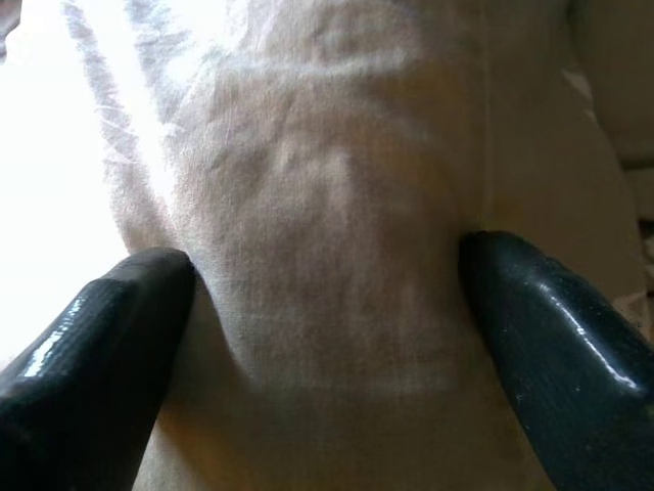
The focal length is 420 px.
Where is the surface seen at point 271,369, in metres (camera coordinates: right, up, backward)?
(-0.011, -0.025, -0.081)

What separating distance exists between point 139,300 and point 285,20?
0.082m

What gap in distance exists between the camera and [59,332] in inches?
2.40

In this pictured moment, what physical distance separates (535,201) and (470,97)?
3.5 centimetres

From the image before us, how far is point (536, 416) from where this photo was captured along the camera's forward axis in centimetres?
6.9

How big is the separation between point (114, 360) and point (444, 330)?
0.062m

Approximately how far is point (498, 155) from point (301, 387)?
7.7 centimetres

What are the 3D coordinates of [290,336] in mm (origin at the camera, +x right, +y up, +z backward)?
(-7, -19, -84)

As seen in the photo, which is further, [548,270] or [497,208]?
[497,208]

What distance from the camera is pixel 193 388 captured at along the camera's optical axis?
3.36 inches

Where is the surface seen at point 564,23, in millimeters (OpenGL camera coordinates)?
(90, 82, -153)

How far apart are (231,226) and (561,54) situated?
13.1 centimetres

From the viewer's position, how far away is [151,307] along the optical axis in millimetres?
74

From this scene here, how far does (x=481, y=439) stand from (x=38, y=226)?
0.144 meters

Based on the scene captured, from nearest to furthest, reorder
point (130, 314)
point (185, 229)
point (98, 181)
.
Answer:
1. point (130, 314)
2. point (185, 229)
3. point (98, 181)

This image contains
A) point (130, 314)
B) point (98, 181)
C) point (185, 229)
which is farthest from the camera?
point (98, 181)

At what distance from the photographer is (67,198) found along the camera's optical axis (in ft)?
0.415

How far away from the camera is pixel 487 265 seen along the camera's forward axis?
0.272 feet

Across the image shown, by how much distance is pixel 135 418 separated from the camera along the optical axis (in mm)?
71

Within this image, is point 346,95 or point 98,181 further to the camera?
point 98,181

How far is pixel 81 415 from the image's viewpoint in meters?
0.057

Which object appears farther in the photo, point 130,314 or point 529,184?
point 529,184

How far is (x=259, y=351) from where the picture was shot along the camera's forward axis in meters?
0.083
